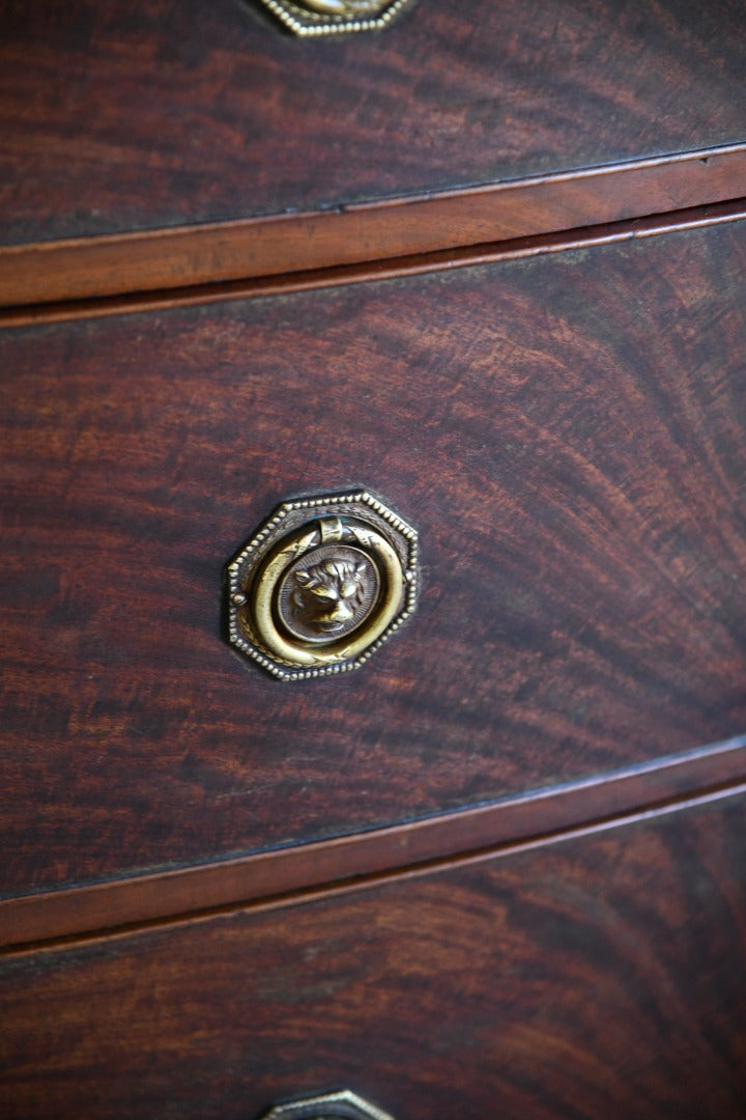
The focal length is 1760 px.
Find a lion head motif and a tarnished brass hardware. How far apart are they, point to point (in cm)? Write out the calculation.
Lion head motif: at (330, 593), depth: about 43.9 cm
Tarnished brass hardware: at (322, 585), depth: about 43.9 cm
Offset in the image plane: about 0.3 cm
Depth offset = 43.9 - 43.9 = 0.0 cm
Distance = sqrt(offset in the image plane^2 + depth offset^2) = sqrt(0.3^2 + 0.0^2) = 0.3 cm
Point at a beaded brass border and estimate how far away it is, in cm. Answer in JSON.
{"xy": [290, 529], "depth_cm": 43.5}
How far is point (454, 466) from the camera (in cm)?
44.2
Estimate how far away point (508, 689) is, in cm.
48.1
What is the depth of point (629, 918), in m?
0.538
